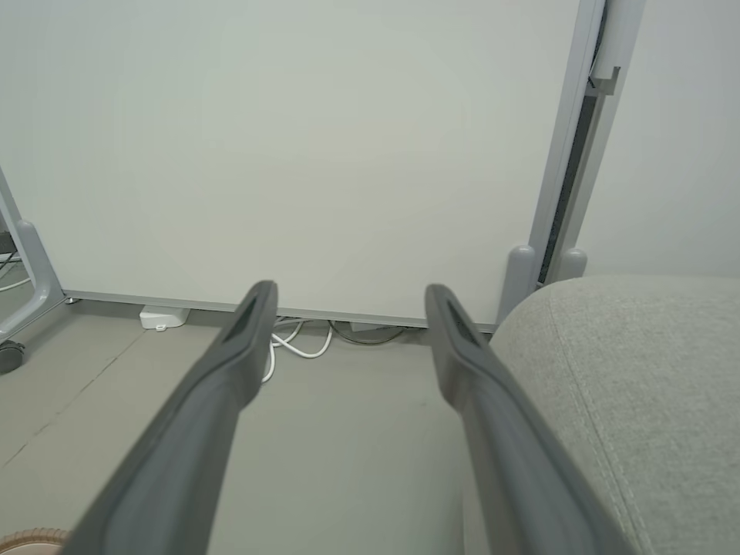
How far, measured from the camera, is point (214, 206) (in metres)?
0.653

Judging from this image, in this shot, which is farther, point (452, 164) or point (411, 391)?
point (411, 391)

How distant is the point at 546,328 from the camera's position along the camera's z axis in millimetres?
299

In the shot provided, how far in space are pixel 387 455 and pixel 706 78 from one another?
670mm

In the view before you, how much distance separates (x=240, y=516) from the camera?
482mm

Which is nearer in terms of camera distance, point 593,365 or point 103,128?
point 593,365

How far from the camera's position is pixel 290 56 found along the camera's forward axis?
0.520m

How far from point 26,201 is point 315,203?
593mm

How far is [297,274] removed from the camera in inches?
27.83

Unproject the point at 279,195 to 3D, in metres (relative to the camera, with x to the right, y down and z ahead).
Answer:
(-0.154, -0.139, 0.630)

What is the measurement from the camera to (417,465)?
55.1cm

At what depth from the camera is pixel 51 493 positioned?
19.35 inches

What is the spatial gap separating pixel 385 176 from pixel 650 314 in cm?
41.2

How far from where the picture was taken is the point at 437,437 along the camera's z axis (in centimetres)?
59.5

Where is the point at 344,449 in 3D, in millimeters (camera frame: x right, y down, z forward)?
(-40, 262, 573)

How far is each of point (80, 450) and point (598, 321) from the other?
714 mm

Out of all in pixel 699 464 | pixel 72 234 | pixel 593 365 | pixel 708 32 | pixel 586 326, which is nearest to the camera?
pixel 699 464
